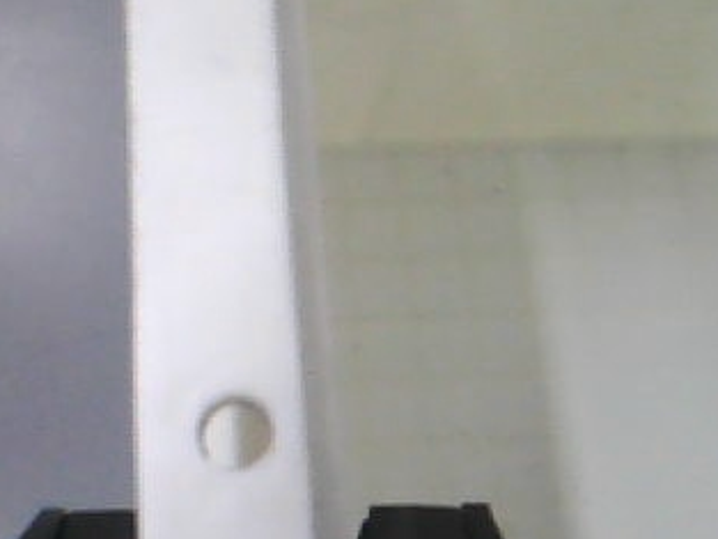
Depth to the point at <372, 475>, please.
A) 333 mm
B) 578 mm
A
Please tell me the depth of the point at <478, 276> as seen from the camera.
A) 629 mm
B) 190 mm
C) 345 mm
C
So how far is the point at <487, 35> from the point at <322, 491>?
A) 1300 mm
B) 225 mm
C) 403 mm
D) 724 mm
B
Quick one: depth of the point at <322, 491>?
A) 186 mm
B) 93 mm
B
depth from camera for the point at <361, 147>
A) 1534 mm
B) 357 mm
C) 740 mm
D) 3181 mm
B
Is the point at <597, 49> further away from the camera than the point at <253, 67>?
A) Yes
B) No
A
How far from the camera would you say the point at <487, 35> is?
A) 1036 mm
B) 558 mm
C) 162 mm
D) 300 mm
D
